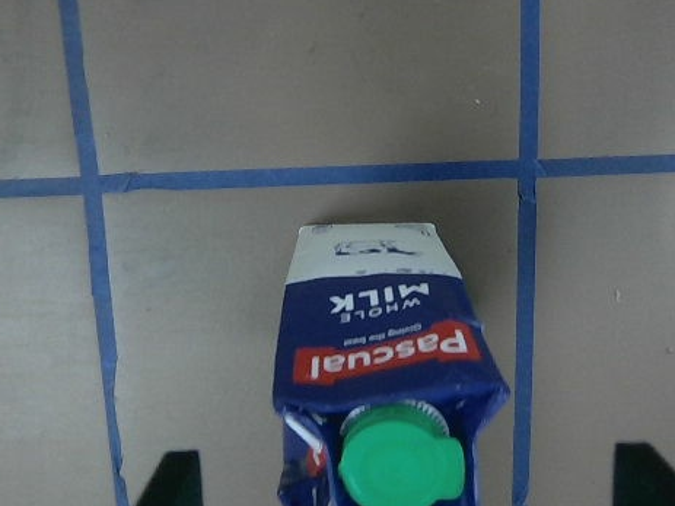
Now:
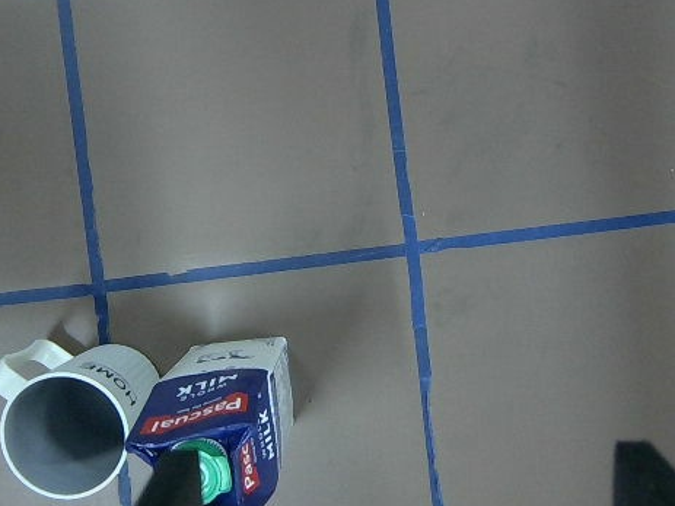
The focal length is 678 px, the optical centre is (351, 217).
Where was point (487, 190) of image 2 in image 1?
[202, 108]
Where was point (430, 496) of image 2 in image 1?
out of view
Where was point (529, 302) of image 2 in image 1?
[257, 273]
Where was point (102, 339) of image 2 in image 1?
out of view
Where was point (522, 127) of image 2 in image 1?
[258, 18]
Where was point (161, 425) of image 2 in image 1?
out of view
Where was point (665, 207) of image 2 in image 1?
[462, 156]
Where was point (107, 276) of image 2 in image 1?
out of view
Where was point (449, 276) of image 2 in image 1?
[144, 227]
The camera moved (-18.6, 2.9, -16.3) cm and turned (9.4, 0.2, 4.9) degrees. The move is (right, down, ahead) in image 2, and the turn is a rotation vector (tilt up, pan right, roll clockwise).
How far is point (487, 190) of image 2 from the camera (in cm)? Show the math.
In image 1: (202, 108)
Lens distortion: small
Corrected for the turn = (202, 108) rotated by (-9.4, -0.2, -4.9) degrees = (197, 233)
Shift in x = 197 − 487 = -290 px
Pixels from centre = 197 − 351 = -154 px
Depth = (focal length × move right − pixels from centre × move ahead) / shift = (678 × (-18.6) − (-154) × (-16.3)) / (-290) = (-12610.8 − 2510.2) / (-290) = -15121 / (-290) = 52.1 cm
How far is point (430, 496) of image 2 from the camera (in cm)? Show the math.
In image 1: out of view, so can't triangulate
Depth by eye ≈ 53.2 cm
